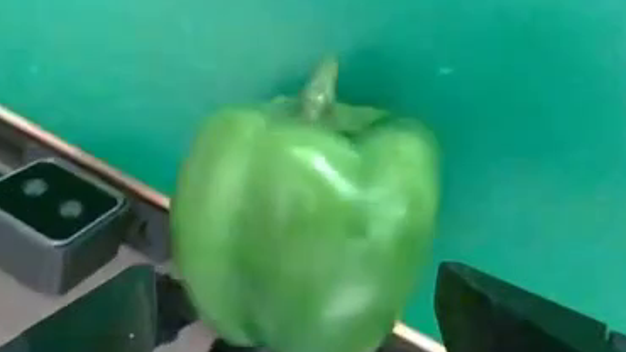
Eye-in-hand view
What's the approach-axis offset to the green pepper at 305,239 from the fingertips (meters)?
0.030 m.
